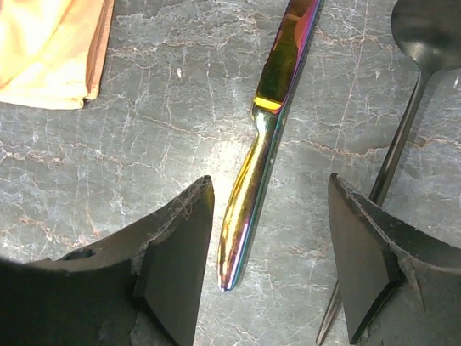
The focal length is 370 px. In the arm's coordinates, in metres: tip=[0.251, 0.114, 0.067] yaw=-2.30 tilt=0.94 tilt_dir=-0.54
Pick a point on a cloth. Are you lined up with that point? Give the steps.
Cloth: at (22, 56)
Spot straight below the gripper: (298, 176)
Gap right in the picture ≈ -0.199 m
Gap up in the picture ≈ 0.082 m
Picture right, in the arm's axes = (cos(yaw), sin(yaw)) = (cos(-2.30), sin(-2.30)) = (-0.666, -0.746)
Picture up, in the arm's axes = (-sin(yaw), cos(yaw)) = (0.746, -0.666)
Move = gap right * picture right + gap up * picture up = -0.199 * (-0.666, -0.746) + 0.082 * (0.746, -0.666) = (0.194, 0.094) m
New position = tip + move = (0.251, 0.114) + (0.194, 0.094) = (0.445, 0.208) m
Distance to move = sqrt(0.194^2 + 0.094^2) = 0.216 m
Lined up (within 0.02 m)? 0.216 >= 0.02, so no
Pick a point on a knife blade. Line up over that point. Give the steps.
Knife blade: at (279, 74)
Spot straight below the gripper: (298, 176)
Gap right in the picture ≈ -0.010 m
Gap up in the picture ≈ 0.057 m
Picture right, in the arm's axes = (cos(yaw), sin(yaw)) = (cos(-2.30), sin(-2.30)) = (-0.666, -0.746)
Picture up, in the arm's axes = (-sin(yaw), cos(yaw)) = (0.746, -0.666)
Move = gap right * picture right + gap up * picture up = -0.010 * (-0.666, -0.746) + 0.057 * (0.746, -0.666) = (0.049, -0.031) m
New position = tip + move = (0.251, 0.114) + (0.049, -0.031) = (0.300, 0.083) m
Distance to move = sqrt(0.049^2 + (-0.031)^2) = 0.058 m
Lined up before the move (within 0.02 m)? 0.058 >= 0.02, so no
